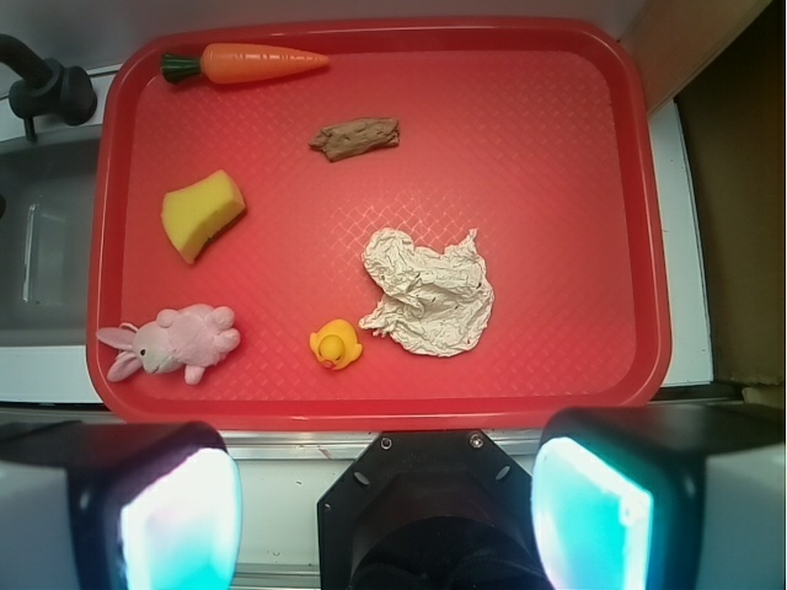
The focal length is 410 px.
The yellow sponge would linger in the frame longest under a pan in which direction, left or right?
Left

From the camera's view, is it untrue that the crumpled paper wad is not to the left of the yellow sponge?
No

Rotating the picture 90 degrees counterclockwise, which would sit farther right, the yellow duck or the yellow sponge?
The yellow duck

